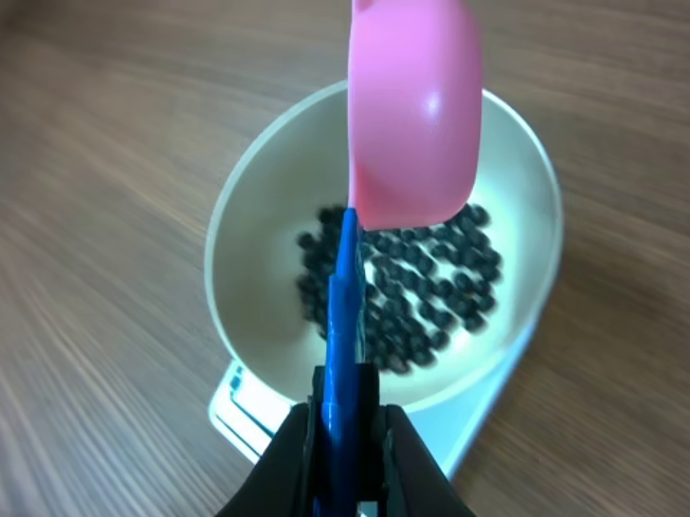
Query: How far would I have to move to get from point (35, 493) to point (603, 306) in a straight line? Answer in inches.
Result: 17.2
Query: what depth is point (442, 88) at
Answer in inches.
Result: 4.6
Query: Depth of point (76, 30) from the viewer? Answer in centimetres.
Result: 59.9
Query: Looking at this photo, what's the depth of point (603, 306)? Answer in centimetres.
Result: 25.4
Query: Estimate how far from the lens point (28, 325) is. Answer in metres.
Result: 0.443
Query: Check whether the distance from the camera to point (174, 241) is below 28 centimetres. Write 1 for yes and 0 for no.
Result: 0
